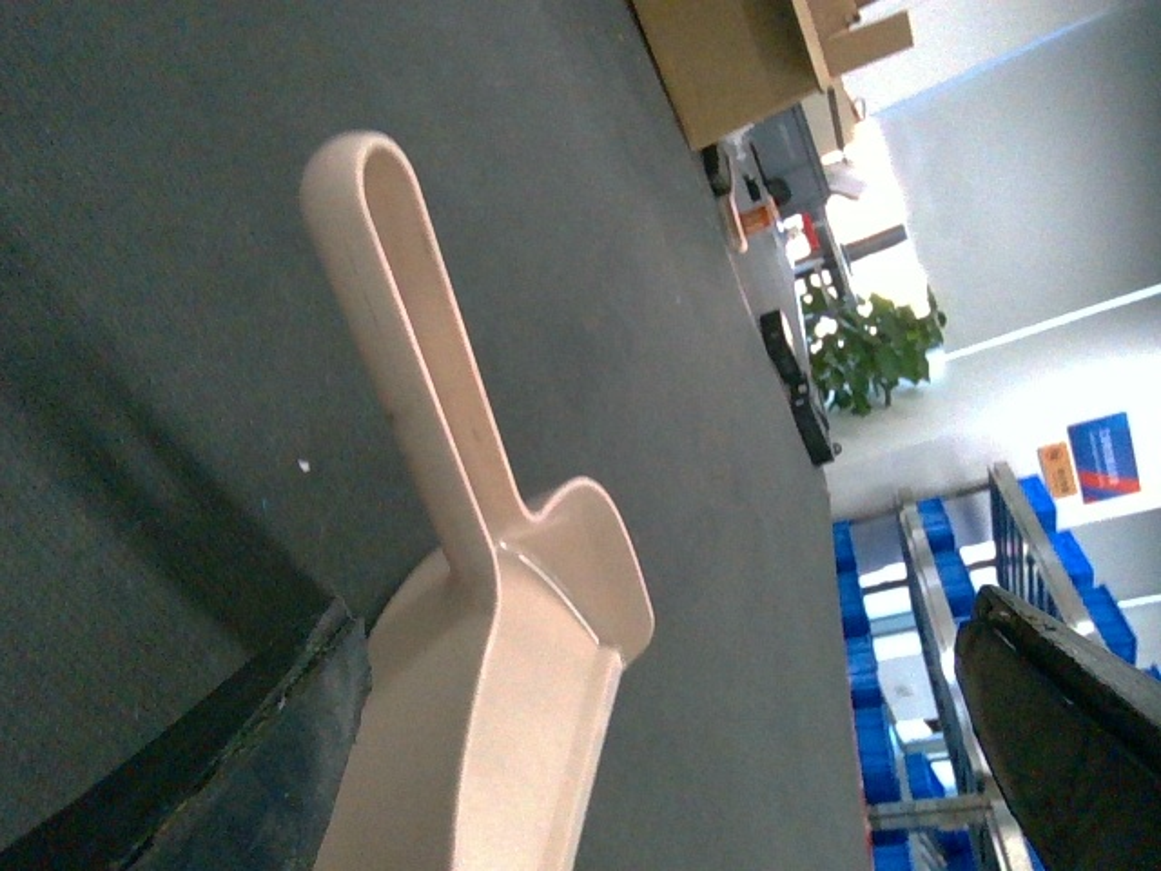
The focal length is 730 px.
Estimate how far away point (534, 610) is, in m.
0.342
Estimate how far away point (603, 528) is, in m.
0.343
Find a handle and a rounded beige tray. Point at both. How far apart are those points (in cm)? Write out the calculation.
Handle: pixel (365, 207), depth: about 15.5 cm
Rounded beige tray: pixel (534, 599), depth: about 34.5 cm
Gap in the image plane: about 12.3 cm
Depth gap = 34.5 - 15.5 = 19.0 cm
Straight-line distance = sqrt(gap in the image plane^2 + depth gap^2) = sqrt(12.3^2 + 19.0^2) = 22.6 cm
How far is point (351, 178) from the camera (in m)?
0.154
